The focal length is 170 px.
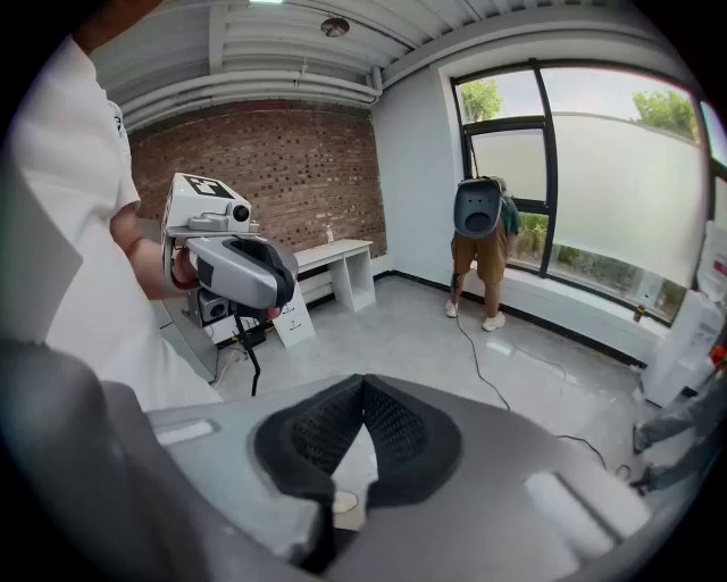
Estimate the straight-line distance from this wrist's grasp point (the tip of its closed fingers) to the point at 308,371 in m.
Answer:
1.500

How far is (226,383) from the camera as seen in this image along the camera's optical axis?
1.243m

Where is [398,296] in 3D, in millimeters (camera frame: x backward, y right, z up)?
(-2314, 443, -69)

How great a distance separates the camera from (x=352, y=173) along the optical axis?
2.083 meters

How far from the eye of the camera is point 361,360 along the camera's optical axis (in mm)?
1432

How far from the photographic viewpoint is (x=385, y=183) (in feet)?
7.709

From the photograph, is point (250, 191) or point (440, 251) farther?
point (440, 251)

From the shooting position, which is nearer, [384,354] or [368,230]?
[384,354]

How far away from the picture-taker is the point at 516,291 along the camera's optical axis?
152.5 centimetres

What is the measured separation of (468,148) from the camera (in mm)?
1505

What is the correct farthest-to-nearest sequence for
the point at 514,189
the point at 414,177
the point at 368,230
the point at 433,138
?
the point at 368,230 → the point at 414,177 → the point at 433,138 → the point at 514,189

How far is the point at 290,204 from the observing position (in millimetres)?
1757

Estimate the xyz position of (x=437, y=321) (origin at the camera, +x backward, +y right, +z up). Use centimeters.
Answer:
(-175.3, 77.5, -32.2)

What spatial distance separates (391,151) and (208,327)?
10.706 ft

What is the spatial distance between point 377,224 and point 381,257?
1.761 ft

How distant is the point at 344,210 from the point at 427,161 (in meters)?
1.238

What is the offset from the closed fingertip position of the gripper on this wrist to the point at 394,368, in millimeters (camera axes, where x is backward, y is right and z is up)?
(-1221, 245, -583)

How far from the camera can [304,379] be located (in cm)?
130.1

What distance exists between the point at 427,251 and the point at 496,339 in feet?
4.730

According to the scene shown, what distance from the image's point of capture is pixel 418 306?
203.6 cm

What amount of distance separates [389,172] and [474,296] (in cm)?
207.6

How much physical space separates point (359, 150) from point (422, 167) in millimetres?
911

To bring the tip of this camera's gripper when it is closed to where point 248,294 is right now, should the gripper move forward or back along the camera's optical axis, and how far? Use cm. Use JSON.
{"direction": "back", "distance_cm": 2.0}

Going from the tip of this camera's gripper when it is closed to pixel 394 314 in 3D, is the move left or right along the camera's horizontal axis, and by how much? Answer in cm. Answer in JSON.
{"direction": "right", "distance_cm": 34.3}

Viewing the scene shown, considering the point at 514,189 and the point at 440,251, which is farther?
the point at 440,251

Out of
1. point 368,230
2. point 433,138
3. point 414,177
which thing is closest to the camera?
point 433,138

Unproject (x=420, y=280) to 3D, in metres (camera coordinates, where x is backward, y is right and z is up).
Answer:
(-2.607, 0.861, 0.169)
